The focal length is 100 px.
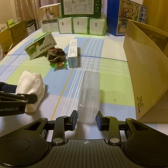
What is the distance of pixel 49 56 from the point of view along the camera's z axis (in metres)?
0.276

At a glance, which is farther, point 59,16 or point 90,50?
point 59,16

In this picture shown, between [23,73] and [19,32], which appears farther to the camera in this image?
[19,32]

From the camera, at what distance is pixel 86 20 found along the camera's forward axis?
1.342 ft

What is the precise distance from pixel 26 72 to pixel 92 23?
40.0 centimetres

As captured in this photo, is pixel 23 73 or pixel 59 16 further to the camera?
pixel 59 16

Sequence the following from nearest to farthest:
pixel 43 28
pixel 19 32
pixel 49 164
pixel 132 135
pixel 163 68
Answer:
pixel 49 164
pixel 132 135
pixel 163 68
pixel 43 28
pixel 19 32

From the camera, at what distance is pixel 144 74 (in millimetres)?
160

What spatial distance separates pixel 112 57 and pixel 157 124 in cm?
25.0

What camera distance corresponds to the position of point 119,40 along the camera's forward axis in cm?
42.8

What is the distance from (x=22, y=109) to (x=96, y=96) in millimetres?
108

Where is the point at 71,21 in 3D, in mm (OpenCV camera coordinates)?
(-67, -325, 424)

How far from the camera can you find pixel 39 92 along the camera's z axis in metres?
0.185

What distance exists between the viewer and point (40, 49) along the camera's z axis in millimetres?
319

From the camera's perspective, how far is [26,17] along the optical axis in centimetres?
126.2

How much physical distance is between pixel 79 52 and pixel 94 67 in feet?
0.326

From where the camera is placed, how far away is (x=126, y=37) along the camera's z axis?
31.0cm

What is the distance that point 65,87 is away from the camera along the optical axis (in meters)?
0.230

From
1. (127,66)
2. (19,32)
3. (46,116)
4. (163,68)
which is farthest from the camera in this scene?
(19,32)

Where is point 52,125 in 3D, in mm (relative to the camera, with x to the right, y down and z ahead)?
(-31, 40, 85)

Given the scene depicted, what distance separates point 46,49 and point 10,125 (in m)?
0.281

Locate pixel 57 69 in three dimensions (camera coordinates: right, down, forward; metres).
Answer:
(-0.078, -0.042, 0.277)

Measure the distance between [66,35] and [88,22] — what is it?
134 millimetres
